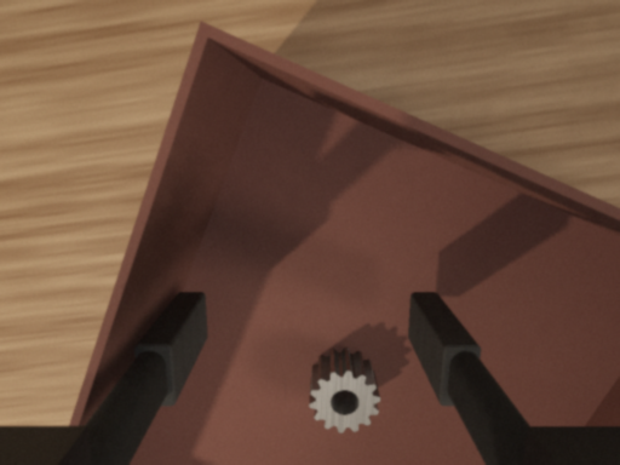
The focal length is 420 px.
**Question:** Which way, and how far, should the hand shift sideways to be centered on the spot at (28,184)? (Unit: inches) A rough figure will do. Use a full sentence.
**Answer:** To line the gripper up with the spot at (28,184), it needs to move 4 inches left.

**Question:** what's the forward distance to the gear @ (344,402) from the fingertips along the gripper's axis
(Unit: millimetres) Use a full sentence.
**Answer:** The fingertips would come level with the gear @ (344,402) after a forward move of 6 millimetres.

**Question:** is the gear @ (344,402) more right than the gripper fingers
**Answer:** yes

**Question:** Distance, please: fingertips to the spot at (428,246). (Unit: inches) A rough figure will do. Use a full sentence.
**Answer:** Measured from the fingertips, the spot at (428,246) is 2 inches away.

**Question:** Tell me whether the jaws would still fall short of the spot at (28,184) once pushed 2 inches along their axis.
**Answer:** no

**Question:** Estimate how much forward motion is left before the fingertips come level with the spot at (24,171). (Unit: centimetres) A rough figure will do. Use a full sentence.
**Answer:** Looking down the gripper's axis, the fingertips are behind the spot at (24,171) by 2 centimetres.

